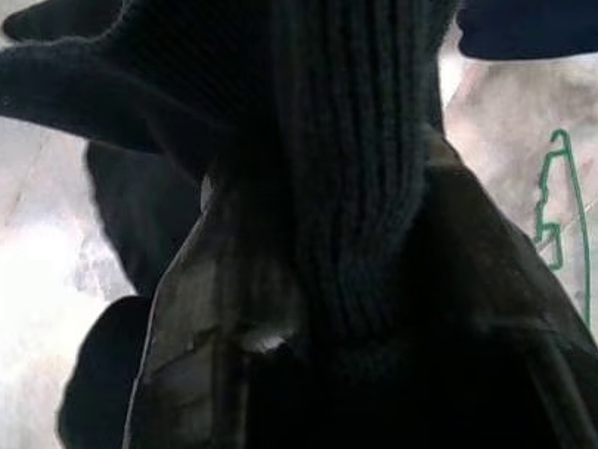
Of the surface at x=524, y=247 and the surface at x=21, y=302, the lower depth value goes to the surface at x=524, y=247.
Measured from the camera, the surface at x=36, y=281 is 736 millimeters away.
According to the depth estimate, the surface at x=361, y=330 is 64 millimeters from the camera.
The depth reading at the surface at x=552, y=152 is 1034 millimeters.
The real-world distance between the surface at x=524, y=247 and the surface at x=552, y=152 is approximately 1054 millimeters.
